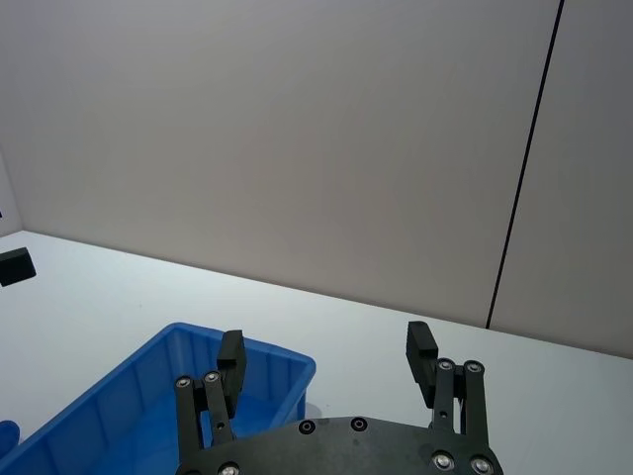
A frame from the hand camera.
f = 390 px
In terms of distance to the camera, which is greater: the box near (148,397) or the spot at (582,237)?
spot at (582,237)
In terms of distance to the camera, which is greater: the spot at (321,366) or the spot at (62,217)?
spot at (62,217)
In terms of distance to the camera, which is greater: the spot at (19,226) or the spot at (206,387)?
spot at (19,226)
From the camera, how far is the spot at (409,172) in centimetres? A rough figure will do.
53
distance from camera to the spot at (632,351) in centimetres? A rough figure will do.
51
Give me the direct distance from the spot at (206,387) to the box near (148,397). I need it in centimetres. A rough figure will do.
34
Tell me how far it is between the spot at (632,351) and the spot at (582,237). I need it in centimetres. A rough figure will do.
18
